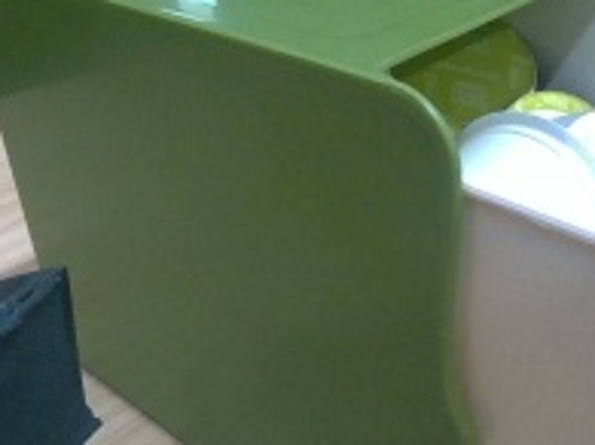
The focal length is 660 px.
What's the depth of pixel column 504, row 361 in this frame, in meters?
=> 0.096 m, roughly.
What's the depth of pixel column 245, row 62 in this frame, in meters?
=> 0.113 m, roughly.
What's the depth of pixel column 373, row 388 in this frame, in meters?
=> 0.124 m, roughly.
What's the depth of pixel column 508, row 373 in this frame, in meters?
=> 0.097 m, roughly.
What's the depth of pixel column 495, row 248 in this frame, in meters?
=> 0.088 m, roughly.
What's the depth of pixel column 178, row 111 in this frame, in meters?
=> 0.130 m, roughly.
